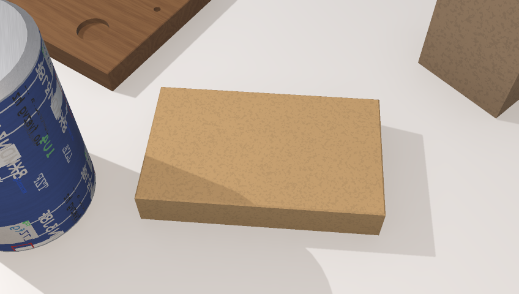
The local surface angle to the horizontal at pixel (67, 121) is 90°.
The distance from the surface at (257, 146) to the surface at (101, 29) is 0.14 m.
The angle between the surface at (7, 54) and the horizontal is 0°.
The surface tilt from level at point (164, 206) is 90°.
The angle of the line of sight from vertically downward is 36°.
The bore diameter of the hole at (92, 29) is 0.02 m.
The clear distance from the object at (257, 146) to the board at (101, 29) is 0.04 m.
